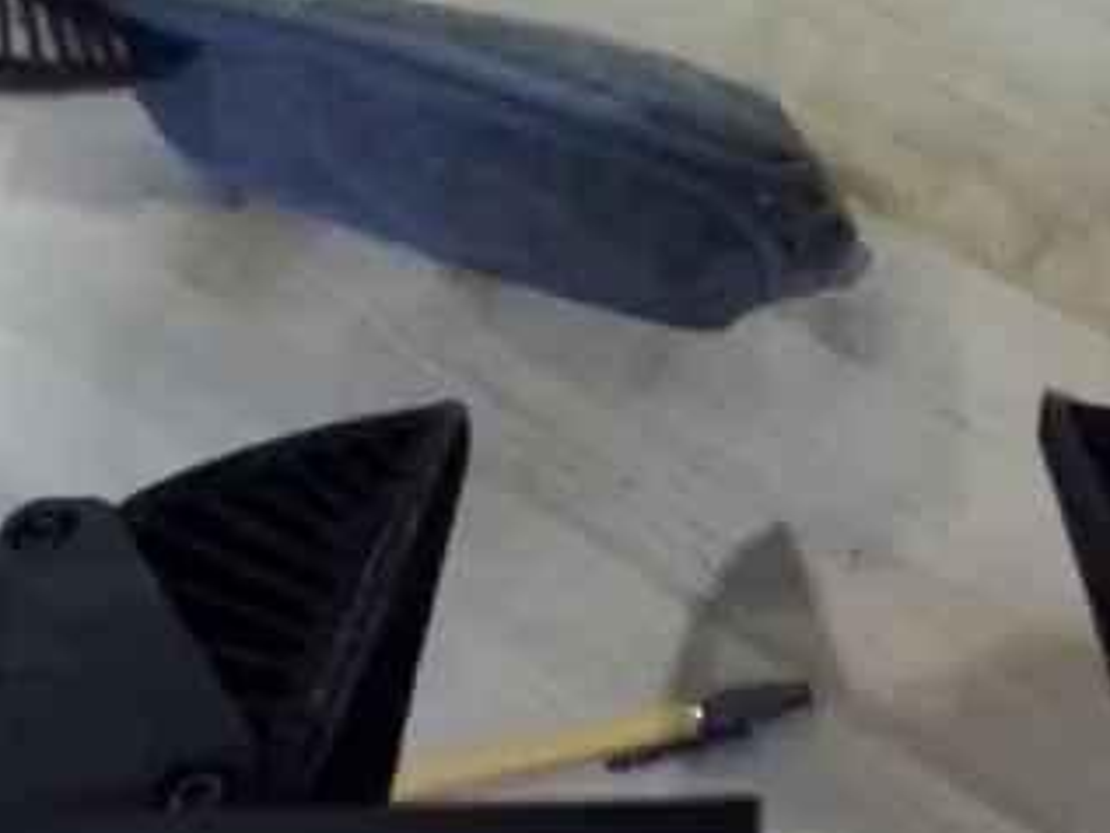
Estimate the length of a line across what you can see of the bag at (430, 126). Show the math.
Actual size ≈ 20.9 cm
Opposite edges: (185, 60), (864, 245)
Size in the image = sqrt((864 - 185)^2 + (245 - 60)^2) = 704 px
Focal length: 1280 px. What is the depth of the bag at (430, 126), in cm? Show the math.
Depth = focal length * actual size / size in the image = 1280 * 20.9 / 704 = 38.0 cm
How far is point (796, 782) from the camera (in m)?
0.37
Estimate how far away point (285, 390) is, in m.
0.42
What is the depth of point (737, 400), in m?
0.40
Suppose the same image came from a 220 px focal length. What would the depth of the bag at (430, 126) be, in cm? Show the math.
Depth = focal length * actual size / size in the image = 220 * 20.9 / 704 = 6.5 cm
